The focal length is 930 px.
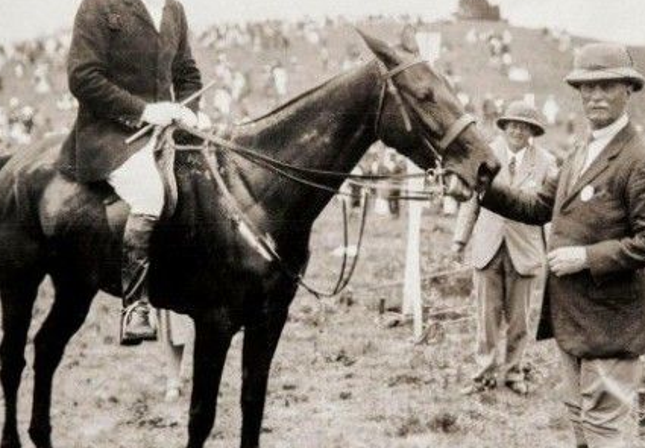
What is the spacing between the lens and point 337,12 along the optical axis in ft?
18.8

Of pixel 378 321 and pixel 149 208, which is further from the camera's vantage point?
pixel 378 321

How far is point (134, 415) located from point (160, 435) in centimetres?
44

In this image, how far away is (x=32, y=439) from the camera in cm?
595

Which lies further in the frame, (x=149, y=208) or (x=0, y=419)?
(x=0, y=419)

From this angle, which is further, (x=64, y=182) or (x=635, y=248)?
(x=64, y=182)

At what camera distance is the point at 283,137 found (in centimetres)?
510

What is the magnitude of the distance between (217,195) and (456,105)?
4.58ft

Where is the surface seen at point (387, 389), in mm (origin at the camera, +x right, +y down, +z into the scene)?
(493, 1247, 6987)

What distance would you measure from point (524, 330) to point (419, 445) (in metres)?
1.75

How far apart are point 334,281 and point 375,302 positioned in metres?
1.64

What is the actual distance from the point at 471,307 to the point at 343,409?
2.38 m

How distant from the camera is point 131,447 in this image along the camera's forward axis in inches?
241

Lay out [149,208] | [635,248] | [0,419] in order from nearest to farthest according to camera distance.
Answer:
[635,248]
[149,208]
[0,419]

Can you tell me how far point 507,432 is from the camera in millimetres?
6124

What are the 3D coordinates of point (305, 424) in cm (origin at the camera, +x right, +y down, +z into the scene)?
(-11, 138, 641)

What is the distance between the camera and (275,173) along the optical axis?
5089 millimetres

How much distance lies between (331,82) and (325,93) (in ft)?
0.22

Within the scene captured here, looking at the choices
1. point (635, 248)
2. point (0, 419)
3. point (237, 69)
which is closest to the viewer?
point (635, 248)

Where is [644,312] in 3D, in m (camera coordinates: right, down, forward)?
(1.50, 0.41, 4.25)

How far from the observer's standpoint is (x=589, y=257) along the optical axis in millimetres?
4115

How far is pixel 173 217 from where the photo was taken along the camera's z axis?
5110 mm

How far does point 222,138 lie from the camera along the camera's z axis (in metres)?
5.17
